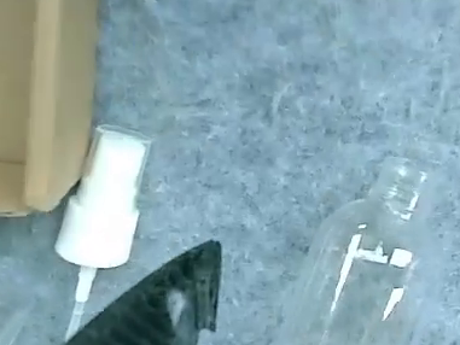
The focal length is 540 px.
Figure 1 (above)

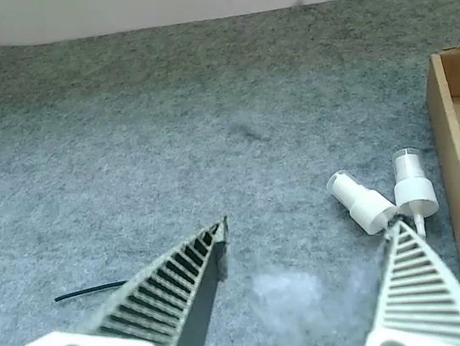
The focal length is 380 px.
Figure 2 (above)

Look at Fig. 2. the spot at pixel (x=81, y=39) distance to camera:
47.5 centimeters
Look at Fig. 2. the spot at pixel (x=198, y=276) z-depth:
10.8 centimeters
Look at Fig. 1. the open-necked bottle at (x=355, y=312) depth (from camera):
19.0 centimeters
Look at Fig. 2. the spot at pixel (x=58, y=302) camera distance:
25.6 centimeters
